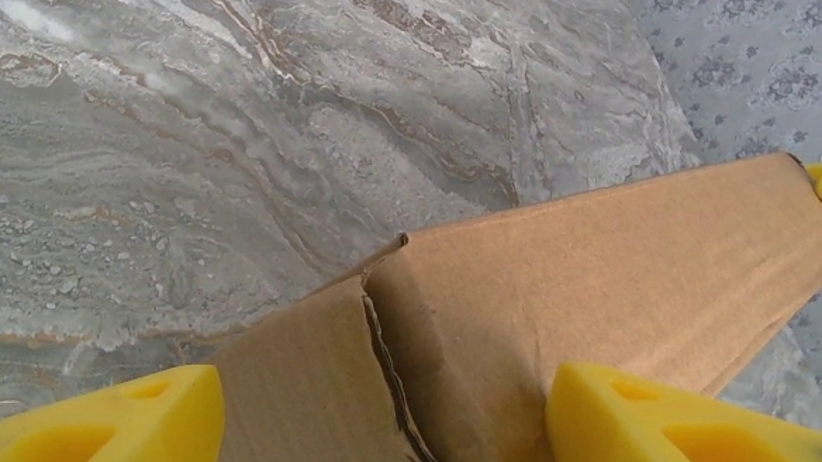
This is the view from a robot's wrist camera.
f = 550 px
Only counting the approach direction, the cardboard at pixel (663, 279) is forward of the fingertip plane by 0.045 m.
Taken left-right from the claw, the cardboard at pixel (663, 279) is located 0.069 m to the right.
